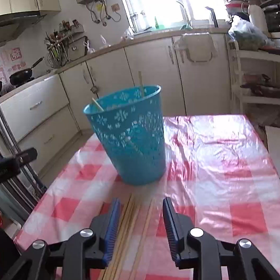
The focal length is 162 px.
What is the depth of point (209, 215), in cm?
21.5
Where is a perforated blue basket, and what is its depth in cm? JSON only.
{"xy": [131, 139], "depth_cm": 23.8}
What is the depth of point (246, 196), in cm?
21.8
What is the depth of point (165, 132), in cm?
43.5
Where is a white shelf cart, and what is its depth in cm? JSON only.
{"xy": [260, 79], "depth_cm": 73.9}
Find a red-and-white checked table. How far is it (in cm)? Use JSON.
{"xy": [234, 197], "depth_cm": 22.5}
